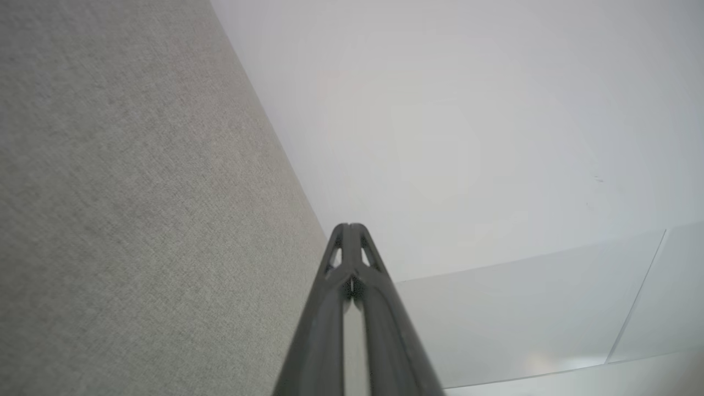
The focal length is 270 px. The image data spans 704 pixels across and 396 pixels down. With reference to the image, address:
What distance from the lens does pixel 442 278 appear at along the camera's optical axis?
0.84m

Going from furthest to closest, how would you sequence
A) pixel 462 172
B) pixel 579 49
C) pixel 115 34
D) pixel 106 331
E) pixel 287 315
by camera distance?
1. pixel 462 172
2. pixel 579 49
3. pixel 287 315
4. pixel 115 34
5. pixel 106 331

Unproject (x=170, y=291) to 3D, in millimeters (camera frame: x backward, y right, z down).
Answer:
(-173, -116, 66)

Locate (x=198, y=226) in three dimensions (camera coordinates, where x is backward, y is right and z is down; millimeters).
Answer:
(-207, -116, 29)

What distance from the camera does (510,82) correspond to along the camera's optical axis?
0.46 m

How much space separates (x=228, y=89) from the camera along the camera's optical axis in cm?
31.1

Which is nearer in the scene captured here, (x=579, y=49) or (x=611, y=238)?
(x=579, y=49)

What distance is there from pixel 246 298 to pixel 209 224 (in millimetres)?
74

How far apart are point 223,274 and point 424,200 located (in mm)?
531

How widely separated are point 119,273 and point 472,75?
1.755ft

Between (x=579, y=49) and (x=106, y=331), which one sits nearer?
(x=106, y=331)

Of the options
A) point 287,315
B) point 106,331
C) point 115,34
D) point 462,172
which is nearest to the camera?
point 106,331

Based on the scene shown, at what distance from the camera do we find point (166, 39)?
23.1cm

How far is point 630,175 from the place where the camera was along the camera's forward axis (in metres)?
0.54

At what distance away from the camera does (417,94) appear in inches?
20.32

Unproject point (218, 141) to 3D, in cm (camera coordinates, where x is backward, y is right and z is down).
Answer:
(-25.9, -12.6, -4.7)

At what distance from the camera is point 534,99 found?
473 millimetres

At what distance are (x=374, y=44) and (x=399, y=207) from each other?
1.244 feet

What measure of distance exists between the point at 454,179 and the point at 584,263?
1.567 feet

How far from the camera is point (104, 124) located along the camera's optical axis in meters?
0.16

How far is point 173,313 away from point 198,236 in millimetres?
55

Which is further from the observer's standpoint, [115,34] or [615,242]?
[615,242]

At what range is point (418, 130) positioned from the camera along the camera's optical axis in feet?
1.83
